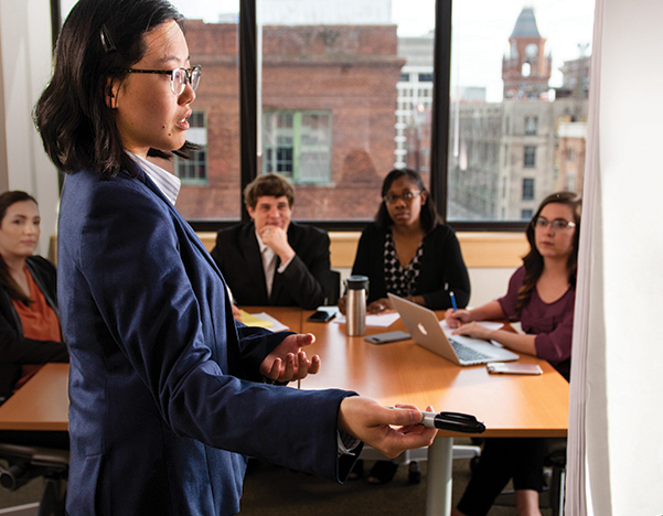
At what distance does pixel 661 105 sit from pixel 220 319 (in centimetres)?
68

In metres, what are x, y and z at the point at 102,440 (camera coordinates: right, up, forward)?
(-0.34, -0.27, 1.02)

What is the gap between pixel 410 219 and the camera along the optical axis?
11.6 feet

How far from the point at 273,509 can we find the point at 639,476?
221 cm

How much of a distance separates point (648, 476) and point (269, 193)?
8.61ft

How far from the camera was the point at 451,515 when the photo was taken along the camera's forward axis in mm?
2622

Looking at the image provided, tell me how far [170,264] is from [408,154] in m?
3.87

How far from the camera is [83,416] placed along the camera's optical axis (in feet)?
3.42

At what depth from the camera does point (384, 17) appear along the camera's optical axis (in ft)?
14.6

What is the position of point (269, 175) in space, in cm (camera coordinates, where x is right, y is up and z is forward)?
(-31, 41, 340)

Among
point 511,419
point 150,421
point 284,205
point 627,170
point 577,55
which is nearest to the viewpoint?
point 627,170

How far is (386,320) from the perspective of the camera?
2929 millimetres

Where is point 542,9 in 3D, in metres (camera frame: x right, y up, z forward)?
(1.39, 1.64, 4.41)

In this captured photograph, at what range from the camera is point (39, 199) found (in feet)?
13.8

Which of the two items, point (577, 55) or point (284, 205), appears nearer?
point (284, 205)

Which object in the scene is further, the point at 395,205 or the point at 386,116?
the point at 386,116

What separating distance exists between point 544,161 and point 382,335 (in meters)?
2.47

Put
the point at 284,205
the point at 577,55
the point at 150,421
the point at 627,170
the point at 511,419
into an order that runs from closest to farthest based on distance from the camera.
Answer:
the point at 627,170 < the point at 150,421 < the point at 511,419 < the point at 284,205 < the point at 577,55

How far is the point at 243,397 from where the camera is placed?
31.8 inches

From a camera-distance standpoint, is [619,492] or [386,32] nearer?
[619,492]

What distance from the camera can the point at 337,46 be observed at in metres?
4.49

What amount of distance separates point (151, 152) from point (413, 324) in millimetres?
1565

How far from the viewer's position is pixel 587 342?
0.86 metres
